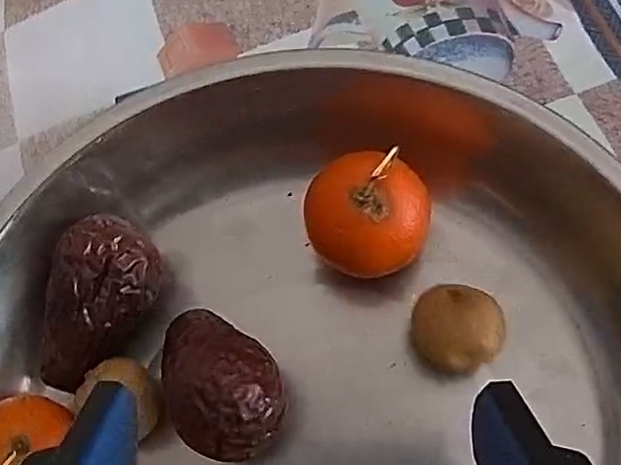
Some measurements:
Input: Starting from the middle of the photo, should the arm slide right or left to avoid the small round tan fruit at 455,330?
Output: left
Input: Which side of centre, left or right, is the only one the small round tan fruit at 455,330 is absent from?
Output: left
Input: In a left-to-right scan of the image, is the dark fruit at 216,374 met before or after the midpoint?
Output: before
